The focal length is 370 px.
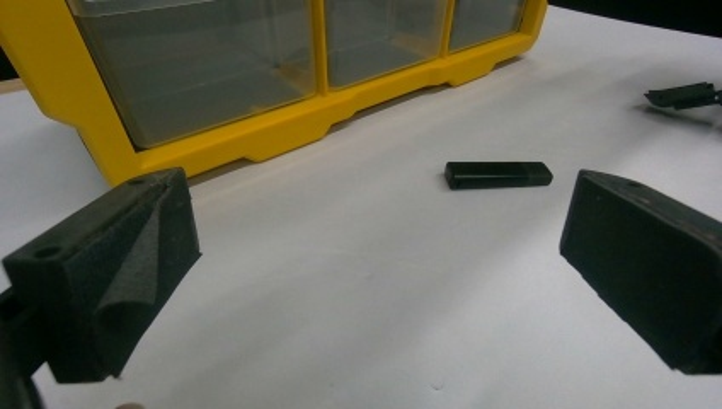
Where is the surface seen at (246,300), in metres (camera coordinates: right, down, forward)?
(-0.049, 0.041, 0.158)

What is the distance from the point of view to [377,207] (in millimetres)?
205

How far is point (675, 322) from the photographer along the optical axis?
6.6cm

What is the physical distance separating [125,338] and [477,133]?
249 millimetres

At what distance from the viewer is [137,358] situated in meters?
0.137

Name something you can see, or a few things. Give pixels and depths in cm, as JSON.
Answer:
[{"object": "yellow organizer", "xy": [256, 140], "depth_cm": 22.3}, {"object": "small black stick", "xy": [498, 174], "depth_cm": 21.5}]

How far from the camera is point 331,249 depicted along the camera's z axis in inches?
7.12

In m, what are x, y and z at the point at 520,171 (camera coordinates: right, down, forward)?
(0.094, -0.020, 0.217)

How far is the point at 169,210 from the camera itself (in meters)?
0.080

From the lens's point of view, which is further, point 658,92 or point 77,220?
point 658,92

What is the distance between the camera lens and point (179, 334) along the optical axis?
0.477ft

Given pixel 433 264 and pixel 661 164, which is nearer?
pixel 433 264

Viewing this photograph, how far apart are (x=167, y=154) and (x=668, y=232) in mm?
208

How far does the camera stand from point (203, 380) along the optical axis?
132 millimetres

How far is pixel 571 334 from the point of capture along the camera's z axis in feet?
0.485

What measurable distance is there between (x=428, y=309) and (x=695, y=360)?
0.099 meters

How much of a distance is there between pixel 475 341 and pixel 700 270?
9.6 centimetres

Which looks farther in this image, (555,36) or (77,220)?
(555,36)
